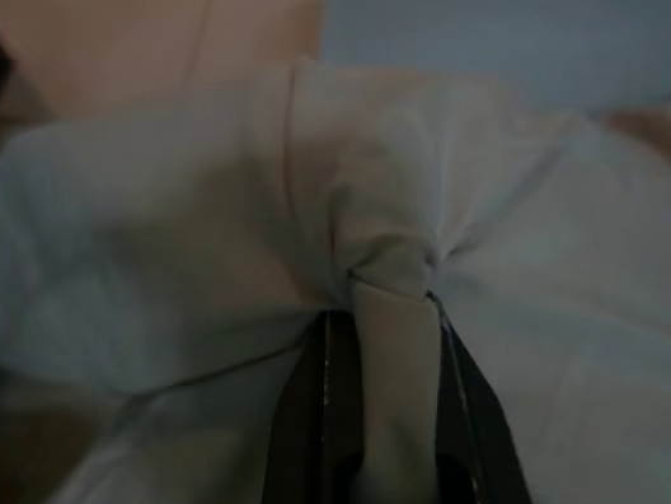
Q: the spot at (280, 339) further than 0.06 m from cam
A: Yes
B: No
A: A
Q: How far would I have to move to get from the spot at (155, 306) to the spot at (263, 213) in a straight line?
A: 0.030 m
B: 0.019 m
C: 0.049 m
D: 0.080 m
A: A
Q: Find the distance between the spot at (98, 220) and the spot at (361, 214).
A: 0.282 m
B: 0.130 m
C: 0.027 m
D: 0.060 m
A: D
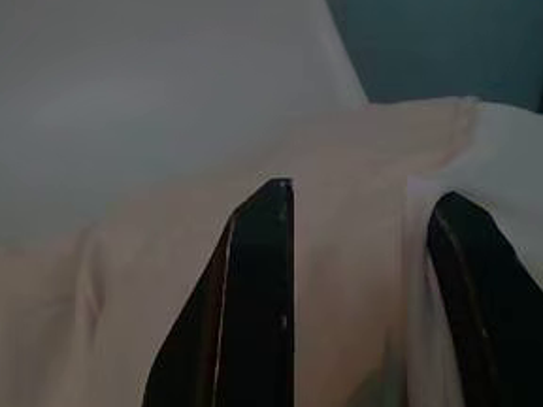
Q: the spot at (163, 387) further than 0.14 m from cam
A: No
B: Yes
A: A
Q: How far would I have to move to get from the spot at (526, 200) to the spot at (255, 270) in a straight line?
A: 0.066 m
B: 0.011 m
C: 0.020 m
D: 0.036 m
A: A
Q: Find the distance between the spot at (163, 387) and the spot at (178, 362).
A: 0.003 m
